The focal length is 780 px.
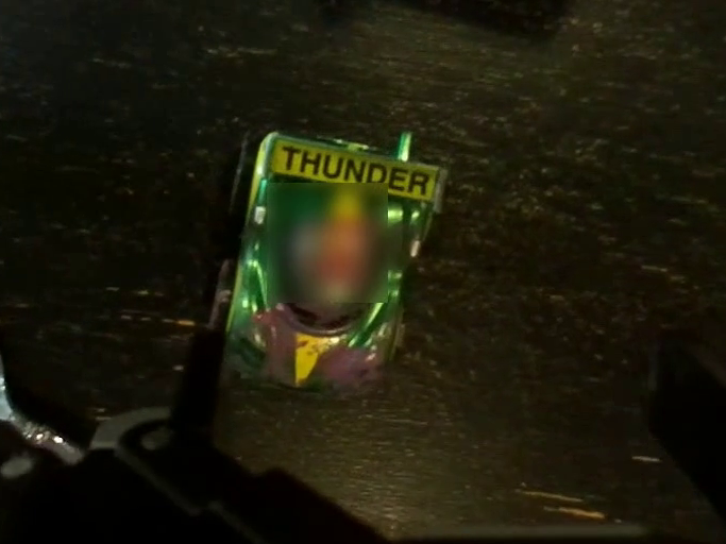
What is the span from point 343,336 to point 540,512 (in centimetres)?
10.8

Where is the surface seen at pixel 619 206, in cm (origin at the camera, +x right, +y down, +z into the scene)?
(8.7, -2.2, 27.5)

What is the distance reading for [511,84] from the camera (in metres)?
0.265

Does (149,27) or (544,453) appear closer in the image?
(149,27)

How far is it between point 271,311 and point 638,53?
151 millimetres

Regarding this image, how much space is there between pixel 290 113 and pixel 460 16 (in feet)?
0.211

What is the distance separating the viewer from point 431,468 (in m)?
0.277

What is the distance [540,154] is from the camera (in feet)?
0.882

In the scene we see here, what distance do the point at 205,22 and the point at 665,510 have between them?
234mm

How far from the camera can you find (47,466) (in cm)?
10.4

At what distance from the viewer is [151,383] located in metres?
0.260

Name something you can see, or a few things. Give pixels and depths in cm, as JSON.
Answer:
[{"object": "toy car", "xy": [319, 346], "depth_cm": 23.4}]

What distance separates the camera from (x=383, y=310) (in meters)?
0.236

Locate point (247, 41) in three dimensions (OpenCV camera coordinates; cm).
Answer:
(-3.8, -7.5, 25.1)

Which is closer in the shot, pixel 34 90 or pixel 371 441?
pixel 34 90

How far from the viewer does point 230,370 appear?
26.3 cm

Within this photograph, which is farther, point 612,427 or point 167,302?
point 612,427

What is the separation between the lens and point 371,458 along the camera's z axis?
273mm
